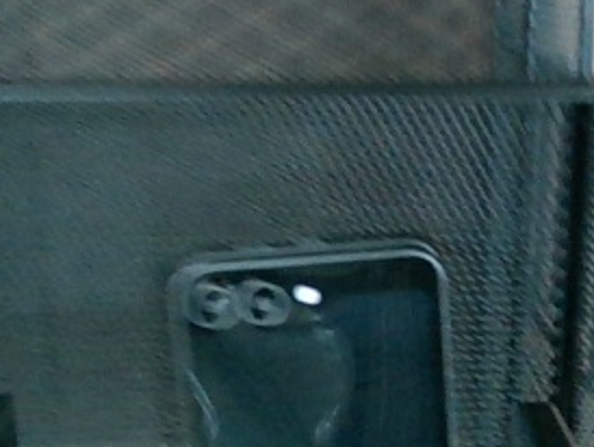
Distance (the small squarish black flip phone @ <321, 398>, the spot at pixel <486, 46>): 17.7 centimeters
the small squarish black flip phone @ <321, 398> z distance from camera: 23.7 centimeters
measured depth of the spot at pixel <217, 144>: 35.3 centimeters
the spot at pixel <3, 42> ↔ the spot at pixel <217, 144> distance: 9.9 centimeters
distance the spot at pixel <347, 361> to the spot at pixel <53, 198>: 17.9 centimeters
